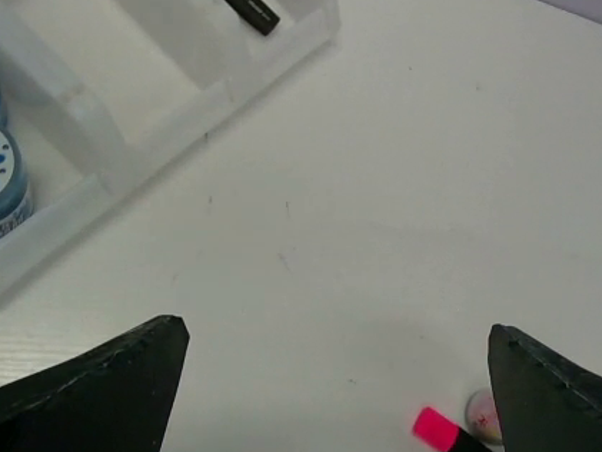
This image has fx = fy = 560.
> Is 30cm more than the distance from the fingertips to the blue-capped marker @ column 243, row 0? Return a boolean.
False
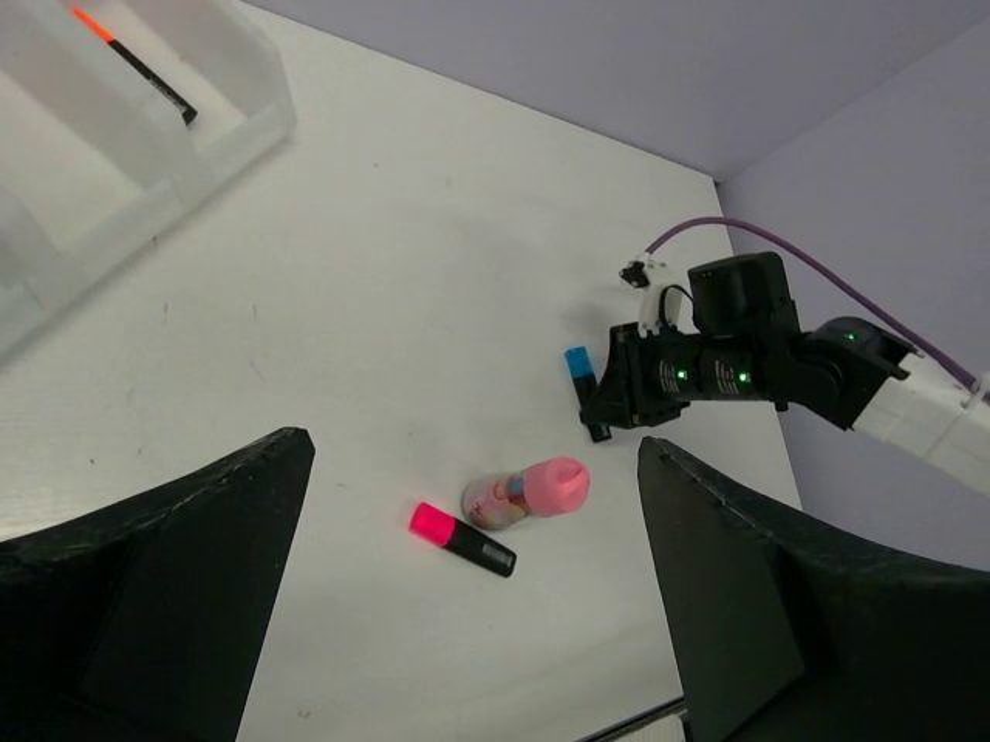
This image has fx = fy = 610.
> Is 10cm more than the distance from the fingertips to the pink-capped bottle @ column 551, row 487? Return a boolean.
False
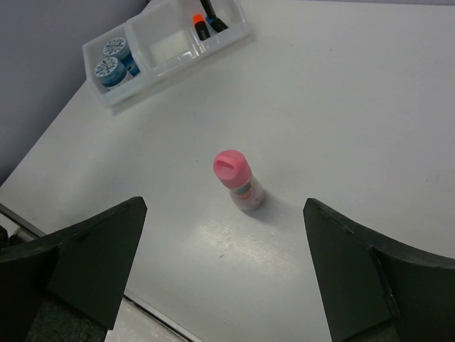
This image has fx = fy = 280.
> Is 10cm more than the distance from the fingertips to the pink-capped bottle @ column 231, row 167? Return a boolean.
False
